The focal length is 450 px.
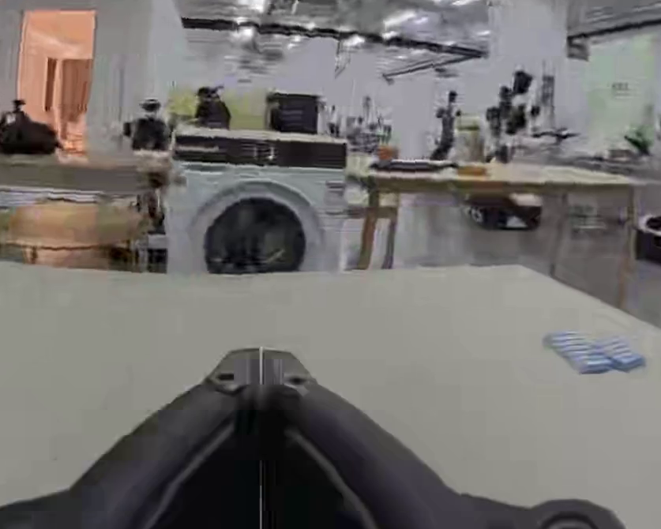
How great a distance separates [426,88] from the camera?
746.4cm

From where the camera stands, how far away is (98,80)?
17.067ft

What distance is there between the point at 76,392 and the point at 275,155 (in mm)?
1055

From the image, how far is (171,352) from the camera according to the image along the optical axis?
23.82 inches

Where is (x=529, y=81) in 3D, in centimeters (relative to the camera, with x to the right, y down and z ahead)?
(201.8, -166.6, 391.9)

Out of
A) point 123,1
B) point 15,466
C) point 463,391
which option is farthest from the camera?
point 123,1

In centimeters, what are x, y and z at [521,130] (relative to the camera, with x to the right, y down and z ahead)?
(188.7, -119.3, 400.4)

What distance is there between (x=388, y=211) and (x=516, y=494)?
7.663 ft

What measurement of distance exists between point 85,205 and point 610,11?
8146 mm

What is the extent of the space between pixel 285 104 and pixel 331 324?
7074mm

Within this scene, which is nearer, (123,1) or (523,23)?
(123,1)

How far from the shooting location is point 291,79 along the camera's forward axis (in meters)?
7.376

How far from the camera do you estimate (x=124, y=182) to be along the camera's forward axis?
145.0 cm

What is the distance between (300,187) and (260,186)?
13.2 centimetres

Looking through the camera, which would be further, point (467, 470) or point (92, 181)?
point (92, 181)

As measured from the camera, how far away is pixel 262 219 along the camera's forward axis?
147.7 centimetres

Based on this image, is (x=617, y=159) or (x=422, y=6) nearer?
(x=617, y=159)

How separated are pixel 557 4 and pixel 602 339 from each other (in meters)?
7.125

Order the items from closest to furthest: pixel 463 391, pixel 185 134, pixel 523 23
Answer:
pixel 463 391
pixel 185 134
pixel 523 23

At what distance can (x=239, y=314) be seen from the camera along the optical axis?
0.762 m

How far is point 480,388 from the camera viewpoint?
23.16 inches

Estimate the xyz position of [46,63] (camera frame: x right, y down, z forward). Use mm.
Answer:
(-4031, -2724, 5031)

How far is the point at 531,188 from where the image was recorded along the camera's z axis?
5.551 ft
